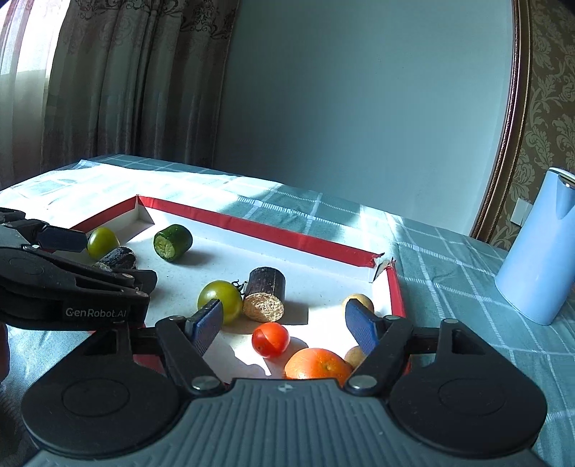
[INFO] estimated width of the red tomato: 26 mm
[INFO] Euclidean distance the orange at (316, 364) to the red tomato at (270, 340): 42 mm
